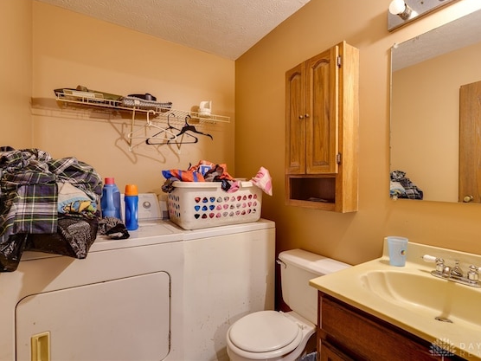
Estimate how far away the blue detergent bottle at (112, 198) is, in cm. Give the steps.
Endpoints: (109, 177), (111, 217)
Actual size ≈ 24.9 cm
Size in pixels = √((111 - 109)² + (217 - 177)²) = 40 px
Focal length ≈ 250 px
Distance from the camera = focal length · actual size / size in pixels = 250 · 24.9 / 40 = 155.6 cm
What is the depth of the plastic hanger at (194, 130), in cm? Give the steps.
Endpoints: (176, 135), (212, 139)
Actual size ≈ 29.3 cm
Size in pixels = √((212 - 176)² + (139 - 135)²) = 36 px
Distance from the camera = focal length · actual size / size in pixels = 250 · 29.3 / 36 = 203.5 cm
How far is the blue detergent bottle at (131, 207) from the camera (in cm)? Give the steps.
Endpoints: (131, 184), (131, 231)
Actual size ≈ 28.2 cm
Size in pixels = 231 - 184 = 47 px
Distance from the camera = focal length · actual size / size in pixels = 250 · 28.2 / 47 = 150.0 cm
